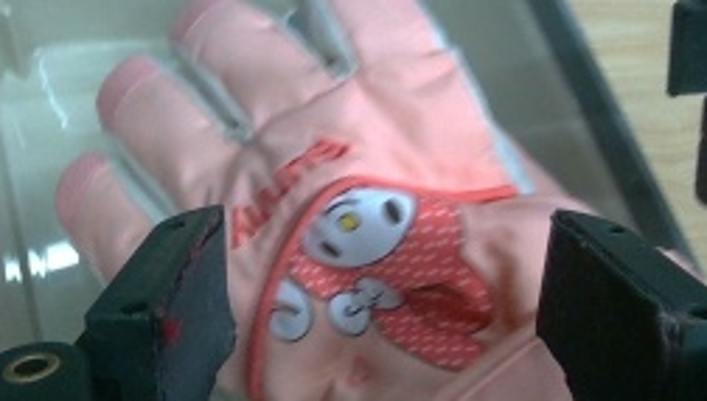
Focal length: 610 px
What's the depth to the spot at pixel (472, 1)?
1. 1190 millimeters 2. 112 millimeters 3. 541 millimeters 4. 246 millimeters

4.

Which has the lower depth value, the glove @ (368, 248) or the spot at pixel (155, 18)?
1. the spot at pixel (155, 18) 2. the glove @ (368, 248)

2.

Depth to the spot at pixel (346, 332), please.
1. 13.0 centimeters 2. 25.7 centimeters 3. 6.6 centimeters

1.

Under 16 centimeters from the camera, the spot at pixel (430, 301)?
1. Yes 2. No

1.

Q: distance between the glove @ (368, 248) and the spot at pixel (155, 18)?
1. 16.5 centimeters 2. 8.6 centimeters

1.

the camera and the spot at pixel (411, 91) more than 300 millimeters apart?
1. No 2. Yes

1.

